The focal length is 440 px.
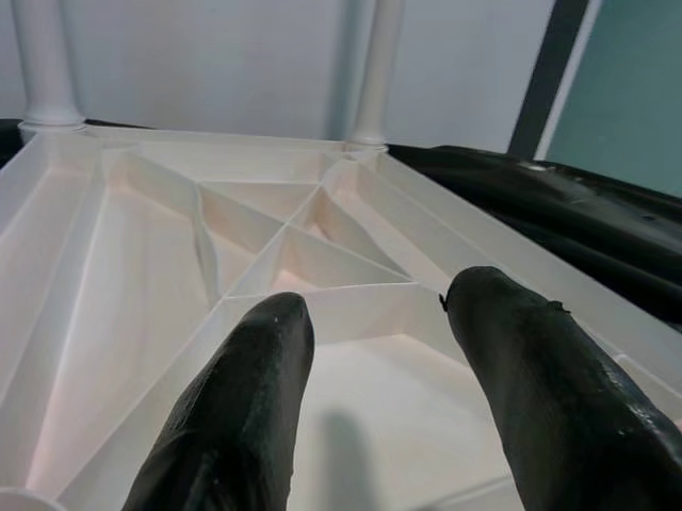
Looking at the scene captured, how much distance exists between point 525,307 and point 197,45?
50.9cm

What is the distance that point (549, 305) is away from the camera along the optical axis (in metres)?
0.078

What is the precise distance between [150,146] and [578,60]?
722 mm

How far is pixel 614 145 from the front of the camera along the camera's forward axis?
2.690 feet

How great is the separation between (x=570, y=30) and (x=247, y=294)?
30.00 inches

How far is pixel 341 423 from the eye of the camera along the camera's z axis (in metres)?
0.151

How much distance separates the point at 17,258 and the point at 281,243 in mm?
122

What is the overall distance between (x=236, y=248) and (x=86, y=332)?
10.1 centimetres

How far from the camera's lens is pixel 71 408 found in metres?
0.136

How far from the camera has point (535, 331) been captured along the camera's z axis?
0.233 feet

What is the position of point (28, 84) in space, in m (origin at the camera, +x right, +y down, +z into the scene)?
(-0.246, -0.132, 0.331)

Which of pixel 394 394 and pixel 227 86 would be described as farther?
pixel 227 86

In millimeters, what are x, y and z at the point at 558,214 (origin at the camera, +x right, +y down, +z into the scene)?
(196, -37, 394)

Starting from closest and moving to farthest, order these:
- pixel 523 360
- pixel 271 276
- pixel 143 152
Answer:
pixel 523 360
pixel 271 276
pixel 143 152

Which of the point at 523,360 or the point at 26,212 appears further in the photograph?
the point at 26,212

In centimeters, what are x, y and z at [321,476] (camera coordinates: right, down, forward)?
(-0.7, 6.7, 13.0)

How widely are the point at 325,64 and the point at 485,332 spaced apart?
1.711ft

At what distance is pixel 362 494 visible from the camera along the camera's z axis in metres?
0.127

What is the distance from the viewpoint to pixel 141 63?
1.526 ft

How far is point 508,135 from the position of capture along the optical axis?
2.385 ft

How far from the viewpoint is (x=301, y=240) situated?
0.809 ft

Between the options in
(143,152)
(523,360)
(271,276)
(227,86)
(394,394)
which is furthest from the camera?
(227,86)

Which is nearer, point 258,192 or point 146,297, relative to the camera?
point 146,297
